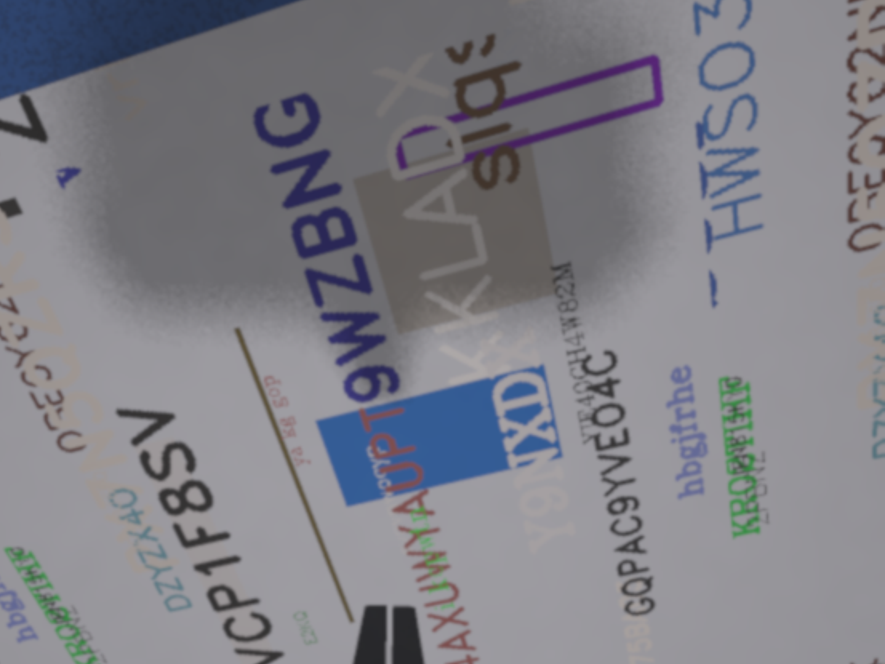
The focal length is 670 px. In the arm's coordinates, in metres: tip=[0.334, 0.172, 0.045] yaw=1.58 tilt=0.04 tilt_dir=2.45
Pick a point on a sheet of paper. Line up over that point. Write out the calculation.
Sheet of paper: pixel (391, 368)
Spot straight below the gripper: (388, 471)
Gap right in the picture ≈ 0.000 m
Gap up in the picture ≈ 0.028 m
Picture right, in the arm's axes = (cos(yaw), sin(yaw)) = (cos(1.58), sin(1.58)) = (-0.009, 1.000)
Picture up, in the arm's axes = (-sin(yaw), cos(yaw)) = (-1.000, -0.009)
Move = gap right × picture right + gap up × picture up = 0.000 × (-0.009, 1.000) + 0.028 × (-1.000, -0.009) = (-0.028, 0.000) m
New position = tip + move = (0.334, 0.172) + (-0.028, 0.000) = (0.306, 0.172) m
Length of the move = √((-0.028)² + 0.000²) = 0.028 m
Already lined up (within 0.02 m)? 0.028 ≥ 0.02, so no
